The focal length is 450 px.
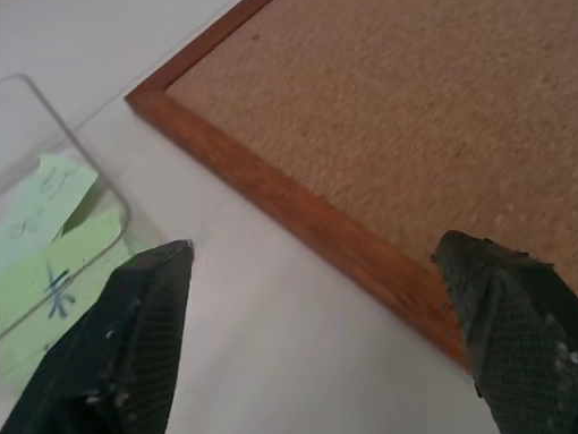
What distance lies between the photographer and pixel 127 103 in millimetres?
297

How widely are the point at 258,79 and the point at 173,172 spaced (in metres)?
0.077

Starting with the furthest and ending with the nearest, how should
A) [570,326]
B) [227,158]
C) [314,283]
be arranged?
[227,158], [314,283], [570,326]

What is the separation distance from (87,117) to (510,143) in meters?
0.265

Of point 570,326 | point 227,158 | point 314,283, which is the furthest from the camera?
point 227,158

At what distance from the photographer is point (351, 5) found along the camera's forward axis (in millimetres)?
281

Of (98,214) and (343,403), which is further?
(98,214)

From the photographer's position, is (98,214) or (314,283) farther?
(98,214)

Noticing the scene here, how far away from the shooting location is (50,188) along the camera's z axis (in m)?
0.252

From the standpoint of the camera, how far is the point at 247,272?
8.04 inches

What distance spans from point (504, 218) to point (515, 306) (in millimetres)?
124

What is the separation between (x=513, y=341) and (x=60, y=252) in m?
0.216

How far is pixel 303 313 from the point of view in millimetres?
188

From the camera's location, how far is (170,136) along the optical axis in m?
0.264

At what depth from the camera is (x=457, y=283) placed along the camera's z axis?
0.095 metres

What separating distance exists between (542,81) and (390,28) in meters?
0.090

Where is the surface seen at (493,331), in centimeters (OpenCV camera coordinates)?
(3.7, 2.1, 8.0)

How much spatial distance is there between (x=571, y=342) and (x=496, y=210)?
5.31 inches

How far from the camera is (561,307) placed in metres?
0.067

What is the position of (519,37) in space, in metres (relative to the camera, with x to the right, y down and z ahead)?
(0.121, -0.094, 0.232)

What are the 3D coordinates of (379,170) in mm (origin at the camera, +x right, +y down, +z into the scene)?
(43, -22, 212)

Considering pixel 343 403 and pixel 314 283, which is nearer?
pixel 343 403

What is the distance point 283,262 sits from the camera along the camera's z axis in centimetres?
20.2
